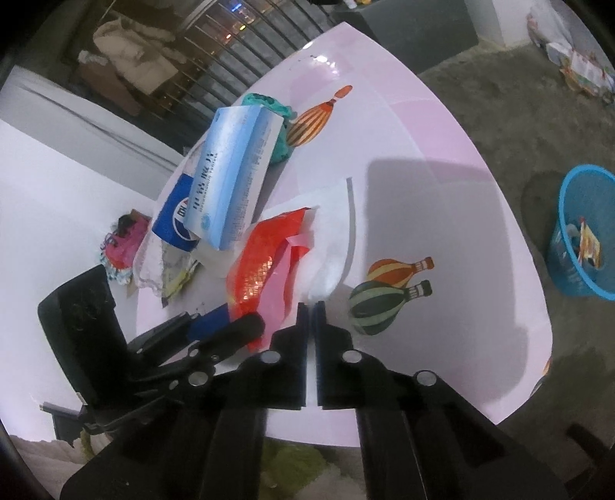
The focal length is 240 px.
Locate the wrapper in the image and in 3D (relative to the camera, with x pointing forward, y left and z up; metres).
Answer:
[265, 250], at (0.152, 0.031, 0.003)

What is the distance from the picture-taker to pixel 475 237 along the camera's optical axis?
11.2cm

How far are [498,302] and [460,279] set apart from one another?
0.03 meters

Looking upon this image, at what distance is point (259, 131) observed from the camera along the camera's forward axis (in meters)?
0.18

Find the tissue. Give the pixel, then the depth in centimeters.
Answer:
[334, 231], 16.0 centimeters

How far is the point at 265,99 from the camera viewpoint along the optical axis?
0.23 metres

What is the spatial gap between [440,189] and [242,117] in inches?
6.60

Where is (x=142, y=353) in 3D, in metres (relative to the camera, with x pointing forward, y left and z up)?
(0.147, 0.144, -0.082)

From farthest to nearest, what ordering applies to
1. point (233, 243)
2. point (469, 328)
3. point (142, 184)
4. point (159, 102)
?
point (159, 102), point (142, 184), point (233, 243), point (469, 328)

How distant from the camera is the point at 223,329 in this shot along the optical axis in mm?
142

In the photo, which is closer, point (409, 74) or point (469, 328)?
point (469, 328)

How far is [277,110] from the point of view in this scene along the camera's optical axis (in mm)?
232

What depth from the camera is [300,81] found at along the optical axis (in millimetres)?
289

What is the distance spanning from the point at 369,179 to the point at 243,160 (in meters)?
0.10

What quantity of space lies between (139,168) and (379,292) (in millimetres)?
1575

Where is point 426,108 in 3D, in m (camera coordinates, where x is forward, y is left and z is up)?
(0.154, -0.094, 0.123)

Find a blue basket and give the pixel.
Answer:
(577,239)

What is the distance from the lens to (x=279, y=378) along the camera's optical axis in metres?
0.07

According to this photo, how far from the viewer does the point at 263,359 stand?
79mm

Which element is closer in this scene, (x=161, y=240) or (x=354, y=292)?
(x=354, y=292)
